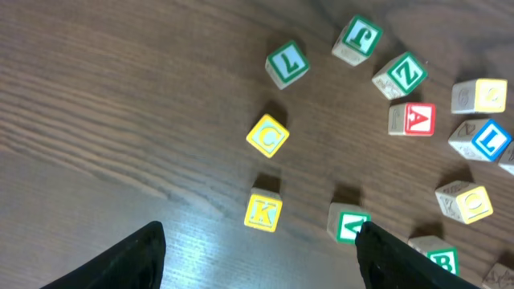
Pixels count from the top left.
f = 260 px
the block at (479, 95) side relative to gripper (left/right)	right
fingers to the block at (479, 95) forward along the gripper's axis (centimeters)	17
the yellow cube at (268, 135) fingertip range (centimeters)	15
